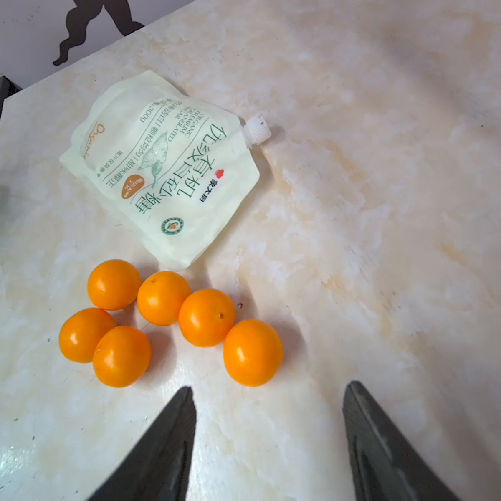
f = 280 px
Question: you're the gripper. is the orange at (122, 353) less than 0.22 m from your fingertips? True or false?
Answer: true

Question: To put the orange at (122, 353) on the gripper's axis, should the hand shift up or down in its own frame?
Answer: down

